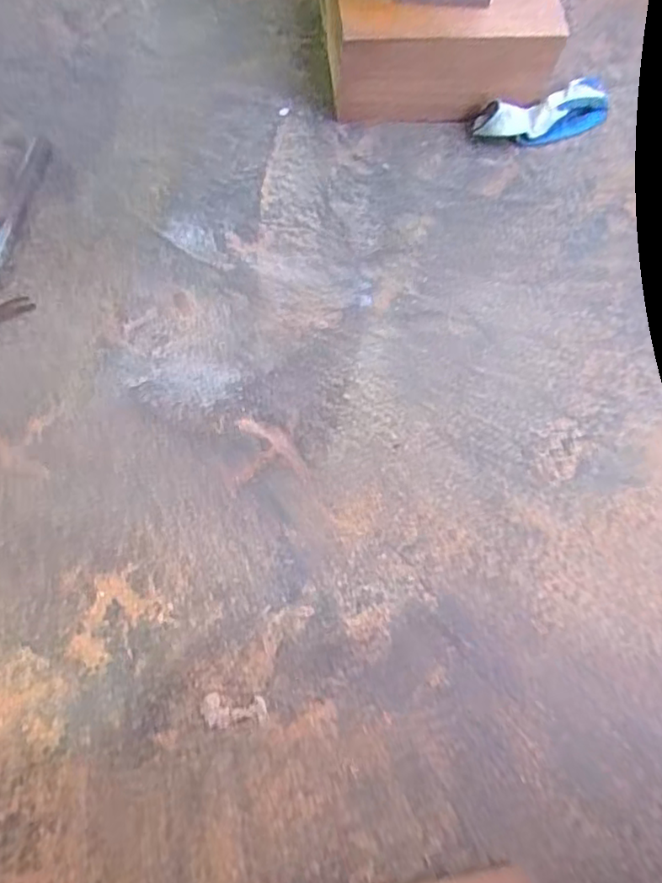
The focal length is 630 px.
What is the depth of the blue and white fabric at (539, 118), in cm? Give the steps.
Edge pixels: (470, 135), (608, 100)
True span ≈ 18.5 cm
Apparent span = sqrt((608 - 470)^2 + (135 - 100)^2) = 142 px
Distance = focal length * true span / apparent span = 630 * 18.5 / 142 = 82.1 cm
